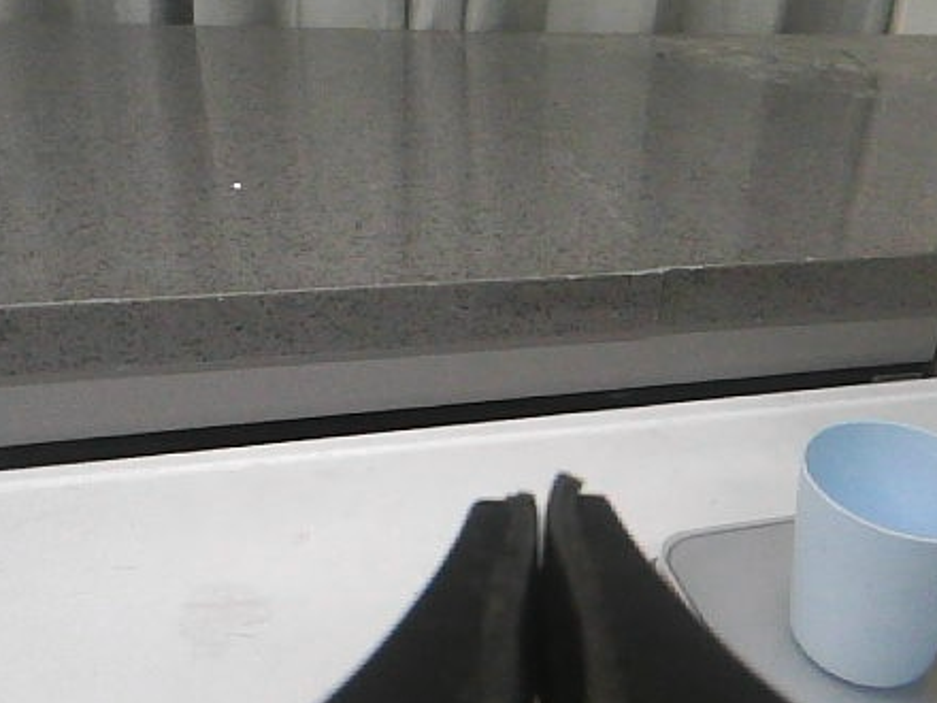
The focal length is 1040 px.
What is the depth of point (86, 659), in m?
0.436
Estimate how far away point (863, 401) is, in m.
0.671
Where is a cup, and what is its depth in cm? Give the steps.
Pixel: (903, 510)
Edge pixels: (820, 665), (931, 433)
Size in pixels = √((931 − 820)² + (665 − 433)²) = 257 px
True size ≈ 10.0 cm
Distance from the camera = focal length × true size ÷ size in pixels = 1040 × 10.0 ÷ 257 = 40.5 cm
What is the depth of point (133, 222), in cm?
59.8
